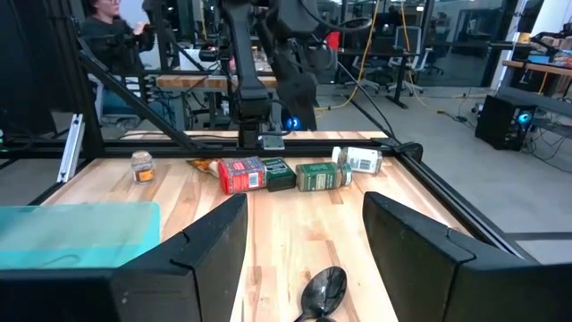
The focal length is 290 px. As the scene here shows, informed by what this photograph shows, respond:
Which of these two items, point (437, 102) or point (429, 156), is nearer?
point (429, 156)

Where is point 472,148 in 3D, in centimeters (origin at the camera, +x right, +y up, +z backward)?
(192.6, 14.0, -294.1)

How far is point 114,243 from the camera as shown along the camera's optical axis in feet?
1.401

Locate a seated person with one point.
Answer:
(113,32)

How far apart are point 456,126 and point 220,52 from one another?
3.127m

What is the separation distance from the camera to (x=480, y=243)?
0.218ft

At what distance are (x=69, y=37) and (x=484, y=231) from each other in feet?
2.704

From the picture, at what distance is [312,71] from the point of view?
482 millimetres

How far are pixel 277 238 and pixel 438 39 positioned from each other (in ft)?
16.196

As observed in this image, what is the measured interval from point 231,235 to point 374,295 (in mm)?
337

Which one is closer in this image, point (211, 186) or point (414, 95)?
point (211, 186)

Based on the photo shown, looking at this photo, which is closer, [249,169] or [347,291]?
[347,291]

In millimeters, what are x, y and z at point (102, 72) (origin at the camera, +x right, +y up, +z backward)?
(-381, 187, -606)

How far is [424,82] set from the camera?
15.264 feet

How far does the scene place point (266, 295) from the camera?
355 mm

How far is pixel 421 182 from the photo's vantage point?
61.1 centimetres

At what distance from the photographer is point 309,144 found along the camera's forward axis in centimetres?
75.4

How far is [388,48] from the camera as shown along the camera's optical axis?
4153mm

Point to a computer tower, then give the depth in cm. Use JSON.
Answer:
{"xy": [496, 121], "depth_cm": 285.7}
